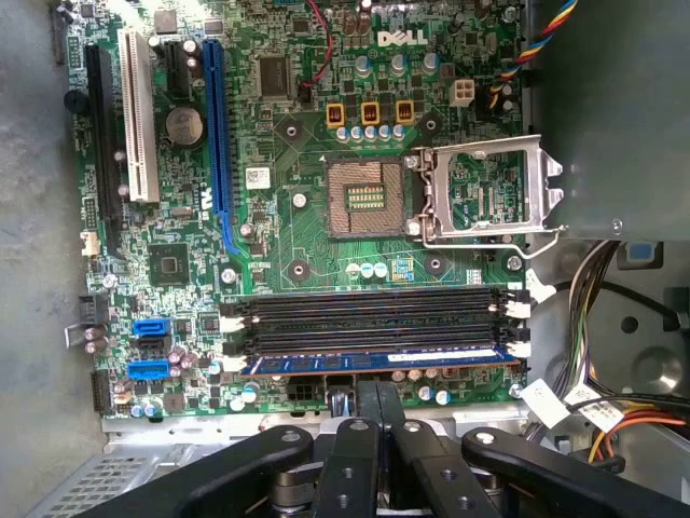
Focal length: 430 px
Q: need distance the CPU socket @ [364, 202] to the ram @ [378, 358]
Answer in cm. Roughly is fine. Number only.
A: 8
Q: How much is the distance from the spot at pixel [139, 311] to the spot at pixel [97, 302] in cm? Roughly is fine. Number only.
A: 2
Q: What distance is the ram @ [378, 358] from the camera at in cm? Roughly is fine. Number only.
A: 22
Q: what depth is the CPU socket @ [364, 202] at
Answer in cm. Roughly is fine. Number only.
A: 23
